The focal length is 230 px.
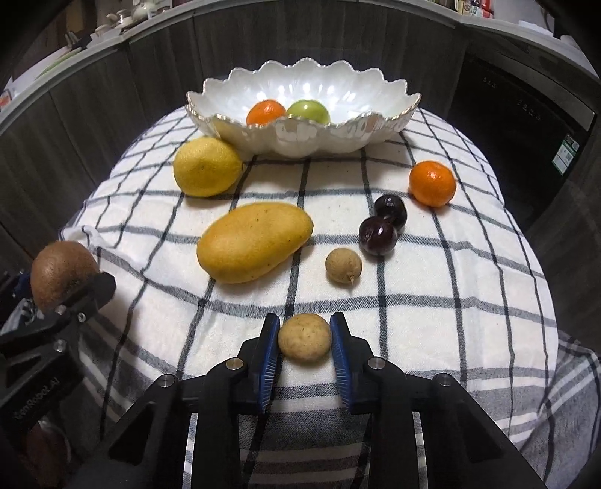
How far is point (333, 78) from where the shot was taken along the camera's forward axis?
297 mm

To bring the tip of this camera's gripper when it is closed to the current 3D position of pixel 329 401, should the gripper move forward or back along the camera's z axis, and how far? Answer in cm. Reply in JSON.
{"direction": "back", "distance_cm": 1.9}

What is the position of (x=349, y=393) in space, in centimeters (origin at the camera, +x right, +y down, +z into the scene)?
(1.5, 4.3, 6.5)

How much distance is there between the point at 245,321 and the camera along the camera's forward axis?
13.6cm

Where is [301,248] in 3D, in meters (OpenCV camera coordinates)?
(-0.002, -0.008, 0.167)

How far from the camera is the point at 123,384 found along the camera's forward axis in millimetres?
104

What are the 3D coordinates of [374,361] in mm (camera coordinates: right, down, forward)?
(25, 36, 73)

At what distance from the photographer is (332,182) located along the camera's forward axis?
209mm

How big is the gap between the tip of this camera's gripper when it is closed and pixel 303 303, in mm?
17

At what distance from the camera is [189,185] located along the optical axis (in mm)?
171

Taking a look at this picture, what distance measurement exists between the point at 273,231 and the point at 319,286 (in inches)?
1.83

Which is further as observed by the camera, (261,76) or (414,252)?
(261,76)

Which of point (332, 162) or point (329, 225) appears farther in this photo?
point (332, 162)

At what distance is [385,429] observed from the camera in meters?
0.045

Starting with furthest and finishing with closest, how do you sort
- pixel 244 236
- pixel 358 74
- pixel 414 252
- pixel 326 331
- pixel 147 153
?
pixel 358 74, pixel 147 153, pixel 414 252, pixel 244 236, pixel 326 331

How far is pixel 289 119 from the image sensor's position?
14.4 centimetres

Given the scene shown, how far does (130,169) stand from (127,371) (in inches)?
10.57

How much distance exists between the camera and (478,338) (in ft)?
0.409

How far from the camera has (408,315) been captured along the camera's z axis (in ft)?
0.453

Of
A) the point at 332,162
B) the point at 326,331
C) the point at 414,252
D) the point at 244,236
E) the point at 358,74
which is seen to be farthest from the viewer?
the point at 358,74

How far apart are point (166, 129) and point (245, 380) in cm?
40.5

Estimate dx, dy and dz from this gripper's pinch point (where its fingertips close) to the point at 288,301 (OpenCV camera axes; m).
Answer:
(-0.011, -0.010, 0.015)

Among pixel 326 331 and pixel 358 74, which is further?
pixel 358 74

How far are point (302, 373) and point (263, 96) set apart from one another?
0.378 m

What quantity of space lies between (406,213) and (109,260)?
9.90 inches

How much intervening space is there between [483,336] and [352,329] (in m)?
0.103

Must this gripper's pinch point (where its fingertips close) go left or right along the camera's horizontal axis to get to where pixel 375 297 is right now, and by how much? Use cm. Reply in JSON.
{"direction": "right", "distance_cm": 4.6}
